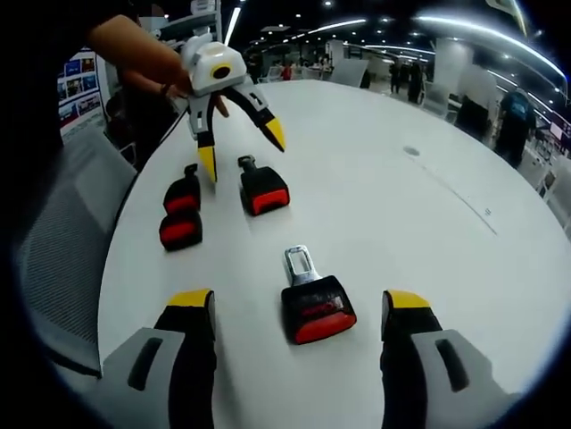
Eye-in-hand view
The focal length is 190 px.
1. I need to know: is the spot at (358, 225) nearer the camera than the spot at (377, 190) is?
yes
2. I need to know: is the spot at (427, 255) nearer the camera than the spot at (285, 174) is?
yes
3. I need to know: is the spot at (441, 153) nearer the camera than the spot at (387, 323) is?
no
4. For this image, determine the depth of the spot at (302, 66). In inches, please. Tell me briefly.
Looks like 154.8 inches.
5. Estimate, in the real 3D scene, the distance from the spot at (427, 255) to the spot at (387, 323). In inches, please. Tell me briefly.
About 6.0 inches.
